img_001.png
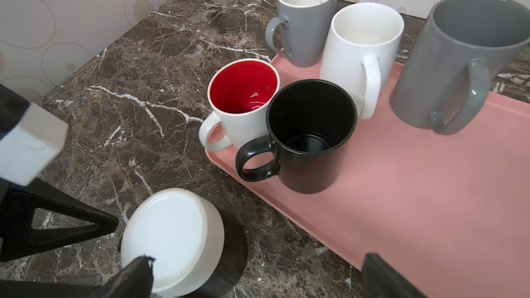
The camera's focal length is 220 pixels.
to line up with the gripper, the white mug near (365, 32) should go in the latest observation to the left.
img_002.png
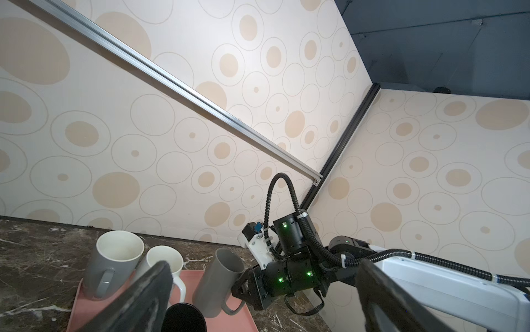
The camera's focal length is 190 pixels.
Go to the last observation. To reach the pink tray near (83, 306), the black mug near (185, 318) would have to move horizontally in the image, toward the left.
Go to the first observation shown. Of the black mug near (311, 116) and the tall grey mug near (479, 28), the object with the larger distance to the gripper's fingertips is the tall grey mug.
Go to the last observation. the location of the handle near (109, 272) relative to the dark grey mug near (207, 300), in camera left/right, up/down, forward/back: 143 mm to the left, 103 mm up and 86 mm back
